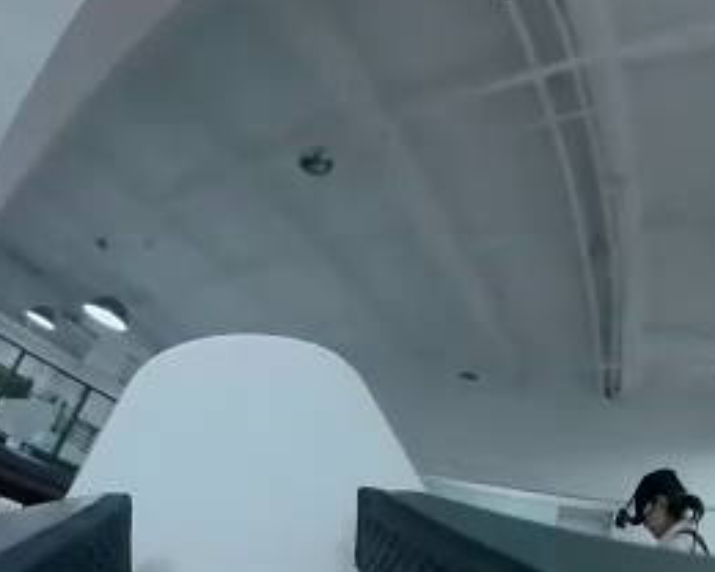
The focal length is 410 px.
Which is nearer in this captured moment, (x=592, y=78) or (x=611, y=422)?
(x=592, y=78)

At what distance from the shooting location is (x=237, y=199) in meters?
4.045

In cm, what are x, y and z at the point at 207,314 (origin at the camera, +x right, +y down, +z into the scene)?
(-236.9, 46.6, 635.8)

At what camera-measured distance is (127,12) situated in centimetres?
105.9

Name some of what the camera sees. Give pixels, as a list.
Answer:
- shade [232,419]

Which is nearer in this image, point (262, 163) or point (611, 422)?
point (262, 163)

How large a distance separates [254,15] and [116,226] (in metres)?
3.577

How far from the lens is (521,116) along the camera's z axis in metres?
2.770

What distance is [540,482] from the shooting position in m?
5.318

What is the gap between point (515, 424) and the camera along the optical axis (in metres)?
5.777

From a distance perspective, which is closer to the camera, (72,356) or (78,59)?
(78,59)

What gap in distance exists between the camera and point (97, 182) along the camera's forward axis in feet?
13.746

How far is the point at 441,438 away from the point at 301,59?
538.7cm

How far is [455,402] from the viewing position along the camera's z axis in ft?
20.624

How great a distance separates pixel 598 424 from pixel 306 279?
4.243 m

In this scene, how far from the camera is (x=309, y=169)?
259.5 cm

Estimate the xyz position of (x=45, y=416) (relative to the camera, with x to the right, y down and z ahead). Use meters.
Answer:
(-6.359, 2.808, 6.885)

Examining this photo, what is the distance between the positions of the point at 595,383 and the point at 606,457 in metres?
0.955
